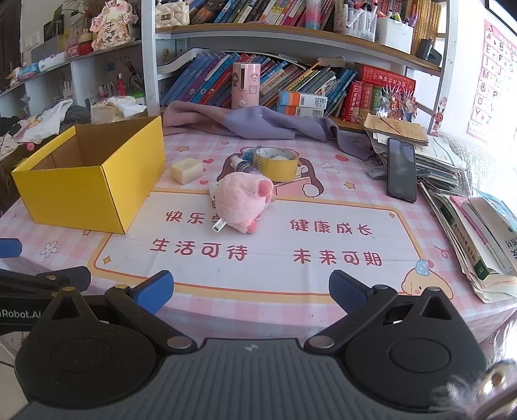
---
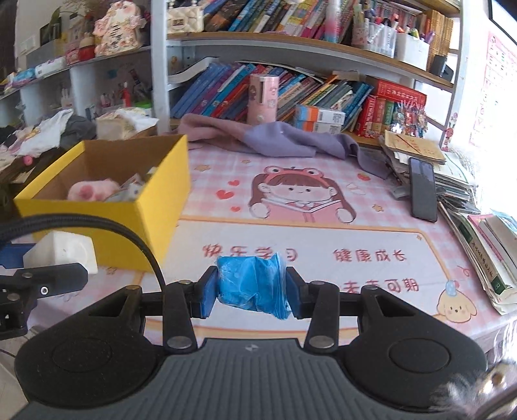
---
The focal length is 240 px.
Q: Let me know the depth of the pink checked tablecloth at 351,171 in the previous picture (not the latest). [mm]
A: Roughly 533 mm.
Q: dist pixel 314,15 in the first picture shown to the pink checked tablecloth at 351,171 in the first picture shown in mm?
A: Roughly 486 mm.
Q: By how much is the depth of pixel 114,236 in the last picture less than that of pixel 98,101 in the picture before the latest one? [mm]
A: 584 mm.
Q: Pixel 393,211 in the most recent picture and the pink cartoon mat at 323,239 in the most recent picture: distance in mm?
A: Roughly 213 mm.
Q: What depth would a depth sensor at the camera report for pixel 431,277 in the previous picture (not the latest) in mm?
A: Roughly 291 mm.
